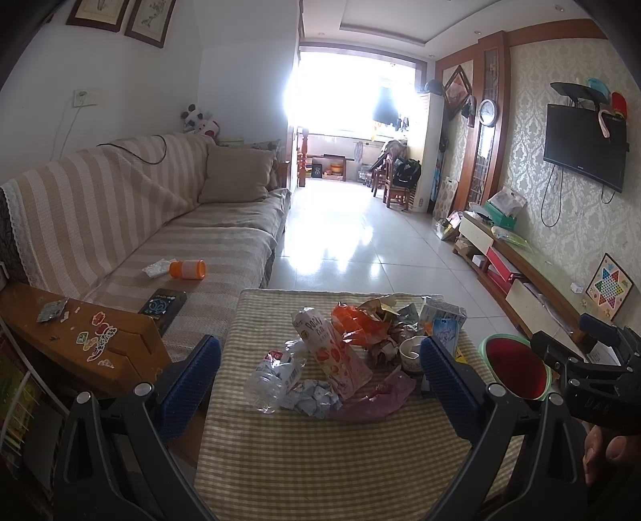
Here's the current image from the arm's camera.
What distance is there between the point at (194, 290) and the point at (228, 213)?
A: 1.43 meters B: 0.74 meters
B
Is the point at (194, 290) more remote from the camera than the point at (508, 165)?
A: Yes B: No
B
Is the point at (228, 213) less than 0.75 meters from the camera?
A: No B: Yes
A
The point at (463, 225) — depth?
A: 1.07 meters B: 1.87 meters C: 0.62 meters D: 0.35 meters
B
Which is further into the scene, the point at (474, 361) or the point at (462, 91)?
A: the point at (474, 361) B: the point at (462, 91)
B
